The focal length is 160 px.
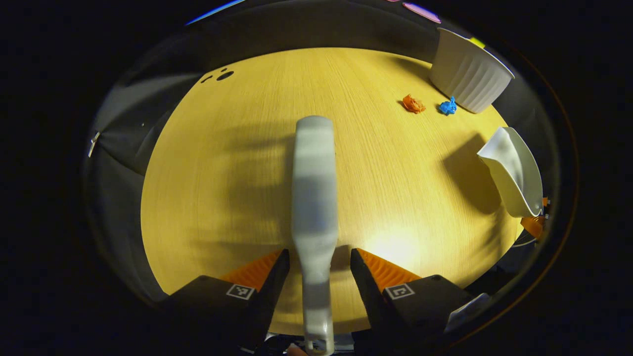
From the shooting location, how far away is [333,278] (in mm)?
131

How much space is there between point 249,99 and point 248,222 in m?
0.22

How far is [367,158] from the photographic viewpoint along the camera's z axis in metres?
0.17

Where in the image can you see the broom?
(314, 198)

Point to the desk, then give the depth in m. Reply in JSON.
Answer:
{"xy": [237, 148], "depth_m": 0.182}

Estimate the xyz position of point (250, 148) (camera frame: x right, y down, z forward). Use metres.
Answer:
(-0.082, -0.045, 0.181)

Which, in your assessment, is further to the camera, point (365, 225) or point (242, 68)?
point (242, 68)

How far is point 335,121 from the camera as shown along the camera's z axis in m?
0.19

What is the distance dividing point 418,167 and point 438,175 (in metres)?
0.04

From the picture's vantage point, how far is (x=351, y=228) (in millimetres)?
149

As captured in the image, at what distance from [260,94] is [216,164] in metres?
0.15

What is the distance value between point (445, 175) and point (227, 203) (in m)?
0.28

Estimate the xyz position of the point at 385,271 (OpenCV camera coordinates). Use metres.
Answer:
(0.054, 0.082, 0.097)

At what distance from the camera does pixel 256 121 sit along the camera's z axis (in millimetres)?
196

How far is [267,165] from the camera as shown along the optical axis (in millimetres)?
173

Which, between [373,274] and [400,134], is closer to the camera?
[373,274]

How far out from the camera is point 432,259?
13.1cm

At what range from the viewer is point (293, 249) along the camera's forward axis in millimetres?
142

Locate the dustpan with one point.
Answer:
[512,173]

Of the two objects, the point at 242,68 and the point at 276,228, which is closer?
the point at 276,228
